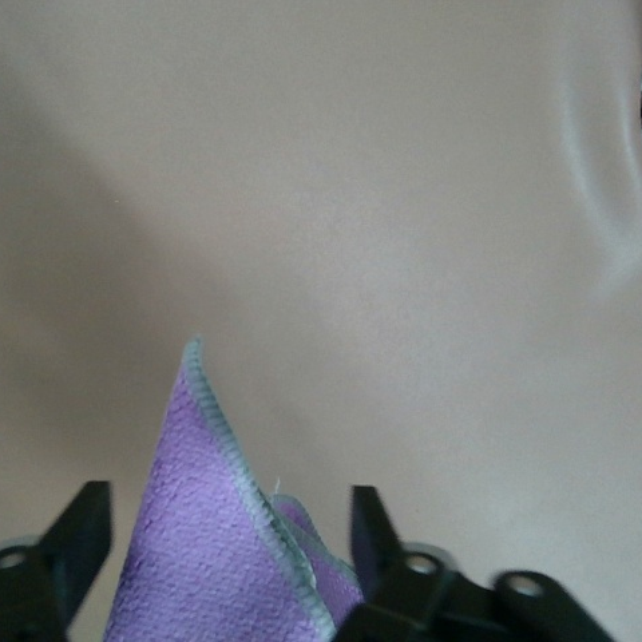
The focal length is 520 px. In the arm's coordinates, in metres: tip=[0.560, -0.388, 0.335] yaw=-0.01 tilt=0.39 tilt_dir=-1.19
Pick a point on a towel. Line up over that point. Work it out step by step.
Towel: pixel (228, 562)
Going straight down, the gripper lands at: (231, 522)
Gap right in the picture ≈ -0.002 m
Gap up in the picture ≈ 0.014 m (as if seen from straight overhead; perspective puts the point's pixel below the landing spot)
Picture right, in the arm's axes = (cos(yaw), sin(yaw)) = (cos(-0.01), sin(-0.01)) = (1.000, -0.010)
Picture up, in the arm's axes = (-sin(yaw), cos(yaw)) = (0.010, 1.000)
Move = gap right × picture right + gap up × picture up = -0.002 × (1.000, -0.010) + 0.014 × (0.010, 1.000) = (-0.002, 0.014) m
Target = tip + move = (0.560, -0.388) + (-0.002, 0.014) = (0.558, -0.374) m
Distance to move = √((-0.002)² + 0.014²) = 0.014 m
Lined up before moving (within 0.02 m)? 0.014 < 0.02, so yes
